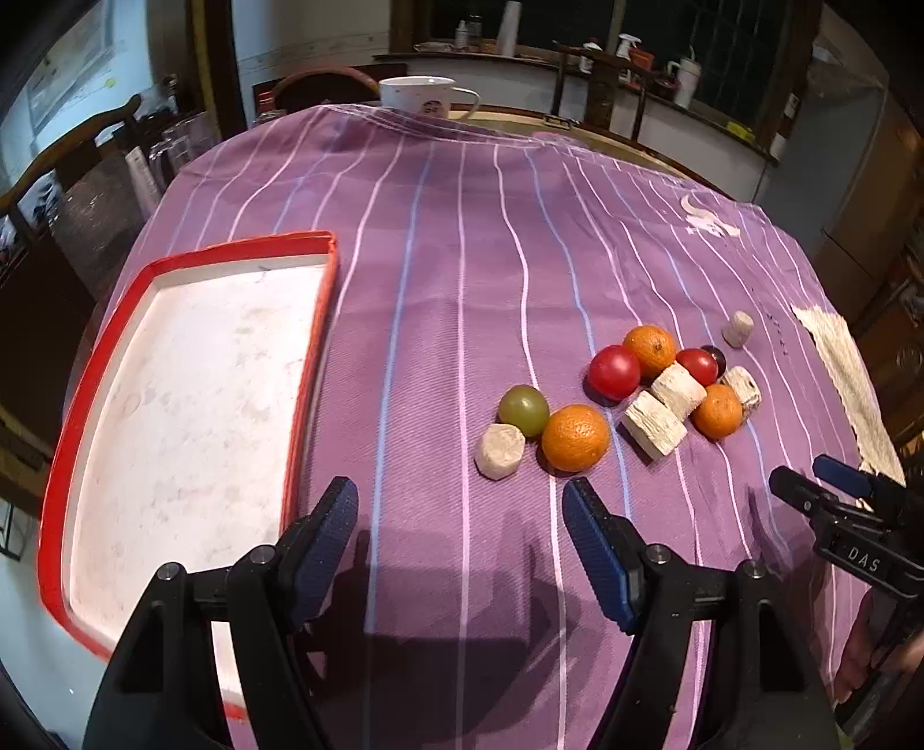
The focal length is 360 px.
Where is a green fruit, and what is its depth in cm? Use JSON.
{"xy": [524, 407], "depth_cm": 17.5}
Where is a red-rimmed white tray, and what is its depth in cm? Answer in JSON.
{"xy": [178, 457], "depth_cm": 15.9}
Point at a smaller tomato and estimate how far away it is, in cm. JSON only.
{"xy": [697, 363], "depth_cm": 19.3}
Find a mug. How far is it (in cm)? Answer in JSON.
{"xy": [418, 94], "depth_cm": 33.3}
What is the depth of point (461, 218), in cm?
29.6
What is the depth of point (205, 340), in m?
0.206
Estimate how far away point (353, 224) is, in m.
0.270
